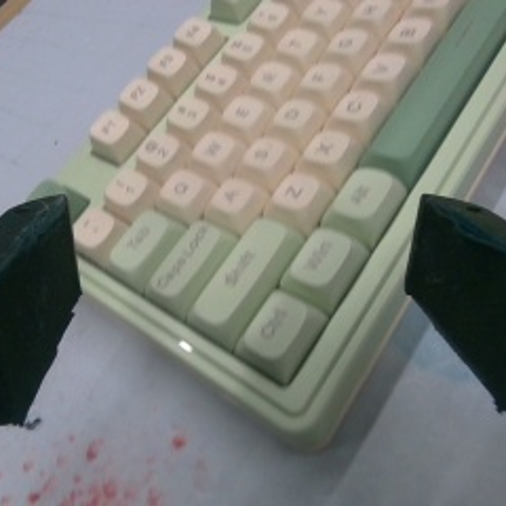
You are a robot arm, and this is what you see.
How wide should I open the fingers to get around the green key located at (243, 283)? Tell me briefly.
roughly 17 mm
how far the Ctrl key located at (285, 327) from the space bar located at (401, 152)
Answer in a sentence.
My estimate is 65 mm.
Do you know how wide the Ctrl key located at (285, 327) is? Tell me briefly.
16 mm
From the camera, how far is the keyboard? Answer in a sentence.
The depth is 158 mm.
